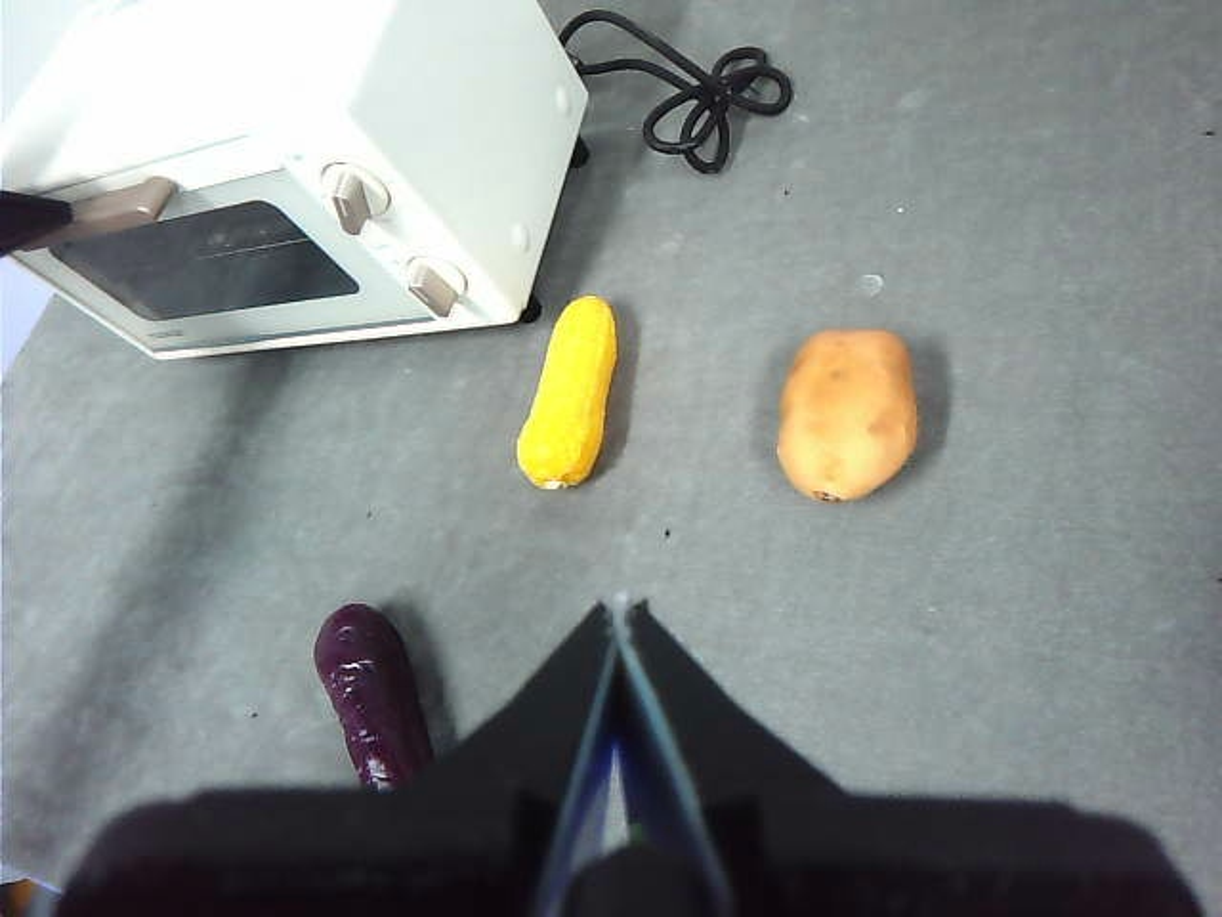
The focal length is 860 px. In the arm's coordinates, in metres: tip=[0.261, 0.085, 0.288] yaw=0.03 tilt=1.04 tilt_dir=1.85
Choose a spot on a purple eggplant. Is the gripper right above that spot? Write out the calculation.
Purple eggplant: at (369, 692)
Spot straight below the gripper: (885, 897)
Gap right in the picture ~ -0.242 m
Gap up in the picture ~ 0.102 m
Picture right, in the arm's axes = (cos(yaw), sin(yaw)) = (cos(0.03), sin(0.03)) = (1.000, 0.030)
Picture up, in the arm's axes = (-sin(yaw), cos(yaw)) = (-0.030, 1.000)
Move = gap right * picture right + gap up * picture up = -0.242 * (1.000, 0.030) + 0.102 * (-0.030, 1.000) = (-0.245, 0.095) m
New position = tip + move = (0.261, 0.085) + (-0.245, 0.095) = (0.016, 0.180) m
Distance to move = sqrt((-0.245)**2 + 0.095**2) = 0.263 m
Lined up (within 0.02 m)? 0.263 >= 0.02, so no
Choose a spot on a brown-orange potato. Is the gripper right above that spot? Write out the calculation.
Brown-orange potato: at (848, 411)
Spot straight below the gripper: (885, 897)
Gap right in the picture ~ 0.025 m (measured in the arm's xy plane; from this camera angle, the point appears left of the landing spot)
Gap up in the picture ~ 0.187 m
Picture right, in the arm's axes = (cos(yaw), sin(yaw)) = (cos(0.03), sin(0.03)) = (1.000, 0.030)
Picture up, in the arm's axes = (-sin(yaw), cos(yaw)) = (-0.030, 1.000)
Move = gap right * picture right + gap up * picture up = 0.025 * (1.000, 0.030) + 0.187 * (-0.030, 1.000) = (0.019, 0.188) m
New position = tip + move = (0.261, 0.085) + (0.019, 0.188) = (0.280, 0.273) m
Distance to move = sqrt(0.019**2 + 0.188**2) = 0.189 m
Lined up (within 0.02 m)? 0.189 >= 0.02, so no
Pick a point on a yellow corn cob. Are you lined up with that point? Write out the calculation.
Yellow corn cob: at (568, 392)
Spot straight below the gripper: (885, 897)
Gap right in the picture ~ -0.127 m
Gap up in the picture ~ 0.257 m
Picture right, in the arm's axes = (cos(yaw), sin(yaw)) = (cos(0.03), sin(0.03)) = (1.000, 0.030)
Picture up, in the arm's axes = (-sin(yaw), cos(yaw)) = (-0.030, 1.000)
Move = gap right * picture right + gap up * picture up = -0.127 * (1.000, 0.030) + 0.257 * (-0.030, 1.000) = (-0.135, 0.253) m
New position = tip + move = (0.261, 0.085) + (-0.135, 0.253) = (0.126, 0.338) m
Distance to move = sqrt((-0.135)**2 + 0.253**2) = 0.287 m
Lined up (within 0.02 m)? 0.287 >= 0.02, so no
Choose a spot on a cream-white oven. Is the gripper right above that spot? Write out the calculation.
Cream-white oven: at (325, 153)
Spot straight below the gripper: (885, 897)
Gap right in the picture ~ -0.200 m
Gap up in the picture ~ 0.325 m
Picture right, in the arm's axes = (cos(yaw), sin(yaw)) = (cos(0.03), sin(0.03)) = (1.000, 0.030)
Picture up, in the arm's axes = (-sin(yaw), cos(yaw)) = (-0.030, 1.000)
Move = gap right * picture right + gap up * picture up = -0.200 * (1.000, 0.030) + 0.325 * (-0.030, 1.000) = (-0.210, 0.319) m
New position = tip + move = (0.261, 0.085) + (-0.210, 0.319) = (0.051, 0.404) m
Distance to move = sqrt((-0.210)**2 + 0.319**2) = 0.382 m
Lined up (within 0.02 m)? 0.382 >= 0.02, so no
